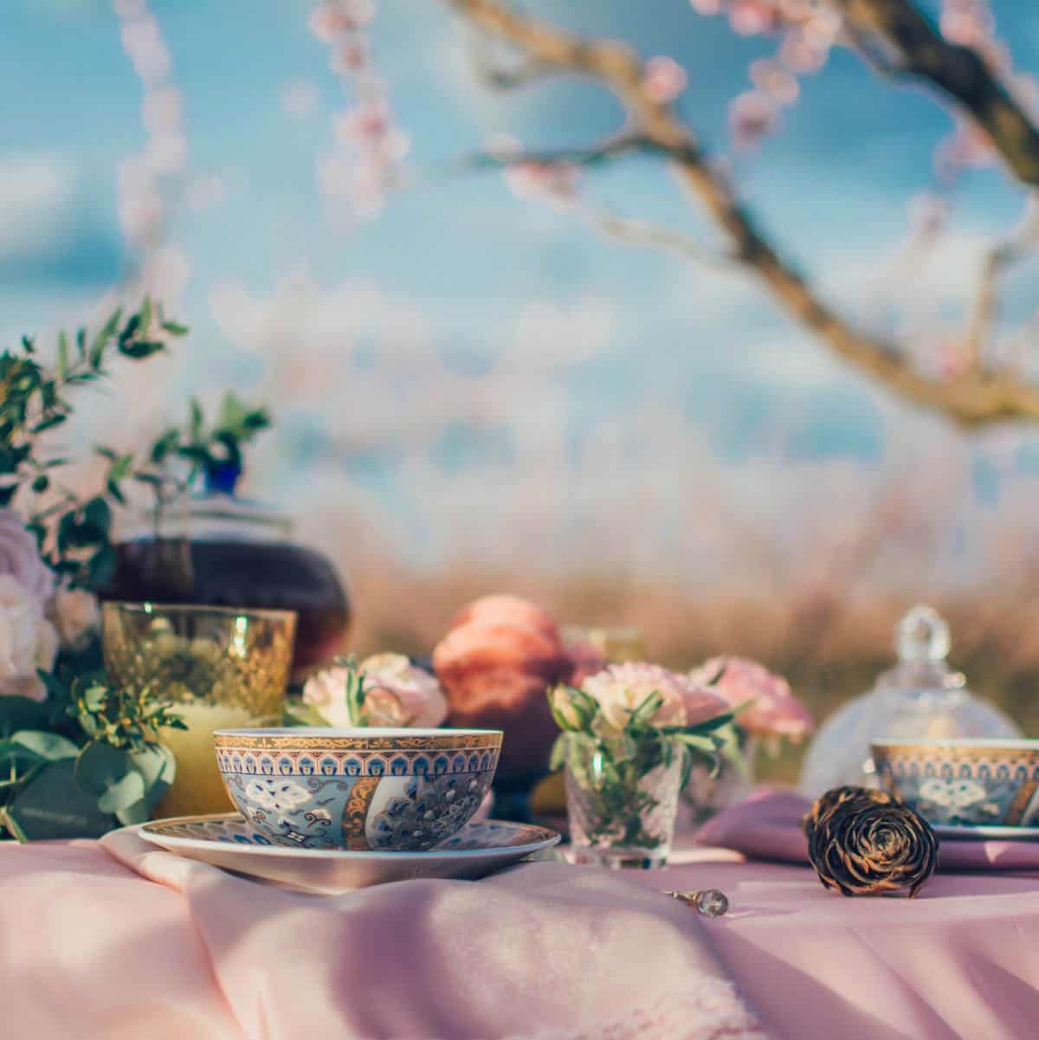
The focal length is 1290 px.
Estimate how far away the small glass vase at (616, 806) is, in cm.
84.2
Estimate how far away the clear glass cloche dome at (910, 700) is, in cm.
129.4
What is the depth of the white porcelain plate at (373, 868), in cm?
64.0
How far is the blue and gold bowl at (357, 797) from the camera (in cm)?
65.3
